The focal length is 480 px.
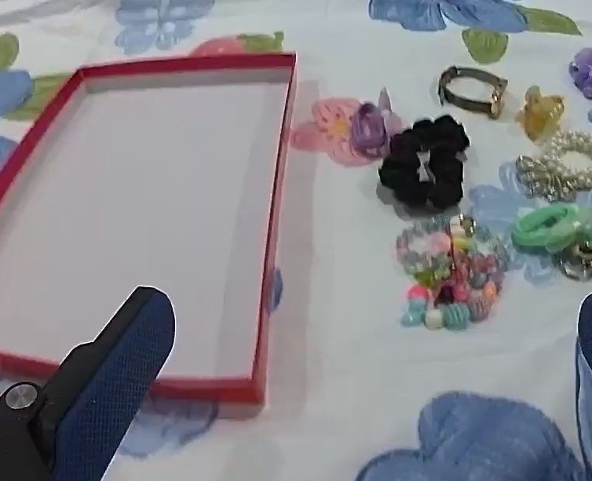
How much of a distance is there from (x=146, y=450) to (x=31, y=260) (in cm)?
16.0

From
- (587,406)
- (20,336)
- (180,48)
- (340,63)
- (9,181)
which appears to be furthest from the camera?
(180,48)

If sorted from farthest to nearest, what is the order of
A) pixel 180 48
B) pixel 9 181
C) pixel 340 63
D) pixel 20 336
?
1. pixel 180 48
2. pixel 340 63
3. pixel 9 181
4. pixel 20 336

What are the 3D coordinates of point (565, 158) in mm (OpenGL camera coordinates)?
(205, 58, -325)

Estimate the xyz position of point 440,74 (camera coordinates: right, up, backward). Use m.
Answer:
(0.125, 0.143, -0.390)

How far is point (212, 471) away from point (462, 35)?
0.420m

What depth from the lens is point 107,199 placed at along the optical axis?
322 millimetres

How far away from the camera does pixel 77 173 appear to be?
34.0cm

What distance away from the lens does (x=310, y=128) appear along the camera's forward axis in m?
0.358

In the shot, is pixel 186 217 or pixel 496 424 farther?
pixel 186 217

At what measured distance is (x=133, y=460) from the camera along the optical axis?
189mm

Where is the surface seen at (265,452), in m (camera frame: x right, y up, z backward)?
(-0.016, -0.094, -0.199)

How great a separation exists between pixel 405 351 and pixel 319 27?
0.332 meters

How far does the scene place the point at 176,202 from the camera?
31.7 cm

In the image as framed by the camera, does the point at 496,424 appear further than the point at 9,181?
No

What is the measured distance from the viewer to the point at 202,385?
203 mm

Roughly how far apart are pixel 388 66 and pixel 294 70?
9.0 cm

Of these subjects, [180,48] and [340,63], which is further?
[180,48]

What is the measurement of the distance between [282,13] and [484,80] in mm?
213

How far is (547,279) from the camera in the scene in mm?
261

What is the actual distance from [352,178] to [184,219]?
0.115m

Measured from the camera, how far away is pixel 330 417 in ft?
0.696

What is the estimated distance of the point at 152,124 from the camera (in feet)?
1.230
